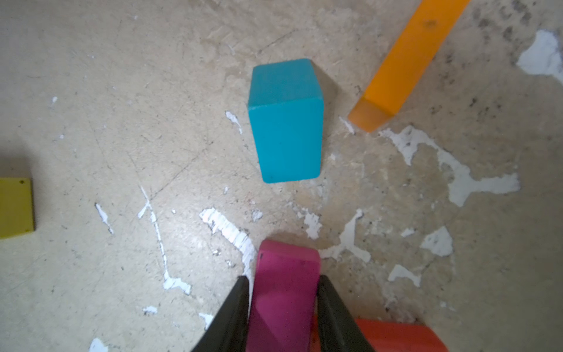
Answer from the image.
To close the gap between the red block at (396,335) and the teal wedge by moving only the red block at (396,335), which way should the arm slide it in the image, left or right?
Left
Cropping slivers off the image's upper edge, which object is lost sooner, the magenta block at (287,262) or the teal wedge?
The teal wedge
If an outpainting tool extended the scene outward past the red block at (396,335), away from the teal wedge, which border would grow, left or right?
Right
